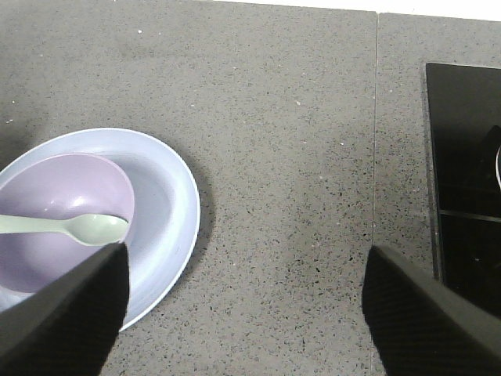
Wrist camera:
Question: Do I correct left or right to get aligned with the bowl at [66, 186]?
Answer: left

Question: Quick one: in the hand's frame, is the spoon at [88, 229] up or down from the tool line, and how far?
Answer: down by 4.1 inches

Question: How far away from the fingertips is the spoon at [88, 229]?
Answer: 11.4 inches

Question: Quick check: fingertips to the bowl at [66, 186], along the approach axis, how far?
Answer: 10.6 inches

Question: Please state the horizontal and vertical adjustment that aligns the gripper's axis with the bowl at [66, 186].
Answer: left by 7.4 inches; down by 3.2 inches

